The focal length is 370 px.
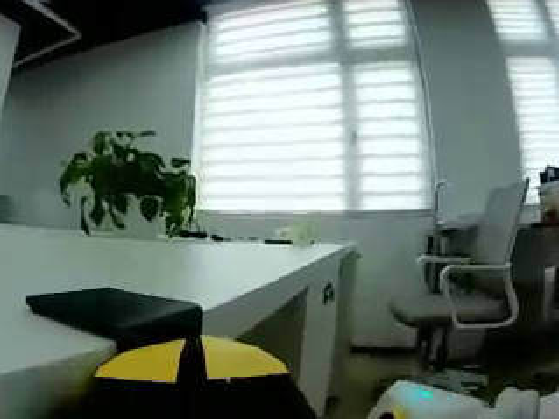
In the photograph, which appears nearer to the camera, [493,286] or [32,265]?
[32,265]

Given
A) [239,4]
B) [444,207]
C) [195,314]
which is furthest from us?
[239,4]

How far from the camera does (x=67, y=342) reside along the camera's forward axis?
0.288 feet

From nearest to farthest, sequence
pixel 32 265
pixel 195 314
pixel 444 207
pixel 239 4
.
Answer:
pixel 195 314 → pixel 32 265 → pixel 444 207 → pixel 239 4

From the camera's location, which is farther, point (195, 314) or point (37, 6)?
point (37, 6)

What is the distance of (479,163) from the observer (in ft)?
7.244

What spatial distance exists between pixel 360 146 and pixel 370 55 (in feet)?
2.252

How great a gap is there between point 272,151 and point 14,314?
258.4cm

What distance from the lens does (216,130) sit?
2788mm

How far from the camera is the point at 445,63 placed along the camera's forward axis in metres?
2.310

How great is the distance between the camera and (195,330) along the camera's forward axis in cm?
13.7

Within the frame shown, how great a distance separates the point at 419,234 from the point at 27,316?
2424 mm

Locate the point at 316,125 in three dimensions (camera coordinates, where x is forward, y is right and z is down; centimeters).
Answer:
(256.8, 27.1, -58.2)

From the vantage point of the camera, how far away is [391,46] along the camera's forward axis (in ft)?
8.041

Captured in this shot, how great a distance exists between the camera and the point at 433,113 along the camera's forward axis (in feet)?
7.595

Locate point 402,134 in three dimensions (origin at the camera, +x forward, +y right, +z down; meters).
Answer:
(2.394, 0.852, -0.477)

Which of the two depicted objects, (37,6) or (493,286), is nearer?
(493,286)

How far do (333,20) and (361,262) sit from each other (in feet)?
5.870

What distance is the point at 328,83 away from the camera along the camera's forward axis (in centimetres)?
256.7

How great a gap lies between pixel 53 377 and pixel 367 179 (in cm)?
246.5

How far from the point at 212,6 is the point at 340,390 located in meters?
3.101

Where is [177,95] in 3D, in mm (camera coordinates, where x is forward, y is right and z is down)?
(2846, -818, -932)

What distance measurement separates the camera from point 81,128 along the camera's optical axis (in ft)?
10.154
